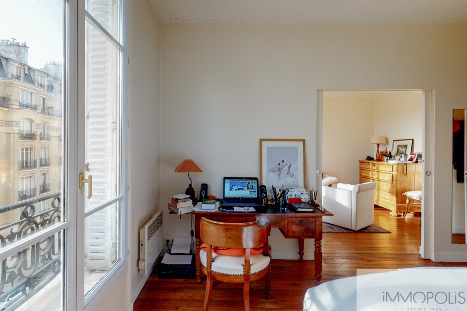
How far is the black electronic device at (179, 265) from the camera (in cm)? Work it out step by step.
Edges: (158, 267), (195, 267)
Actual size ≈ 36.6 cm
Apparent size = 195 - 158 = 37 px
Focal length ≈ 270 px
Depth = focal length × actual size / apparent size = 270 × 36.6 / 37 = 267.1 cm
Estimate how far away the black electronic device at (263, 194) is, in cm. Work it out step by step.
Edges: (262, 184), (263, 206)
Actual size ≈ 23.0 cm
Apparent size = √((263 - 262)² + (206 - 184)²) = 22 px
Depth = focal length × actual size / apparent size = 270 × 23.0 / 22 = 282.3 cm
